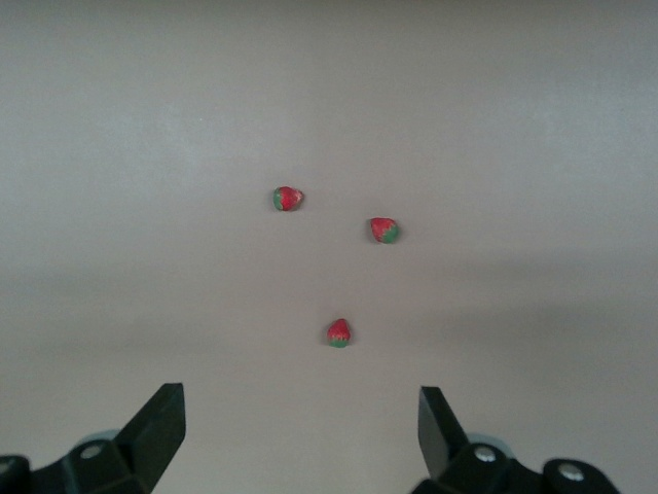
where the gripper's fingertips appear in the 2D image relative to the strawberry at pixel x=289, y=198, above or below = below
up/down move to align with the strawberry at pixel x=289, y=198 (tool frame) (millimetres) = 83 up
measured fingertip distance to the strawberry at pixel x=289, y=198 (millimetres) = 371
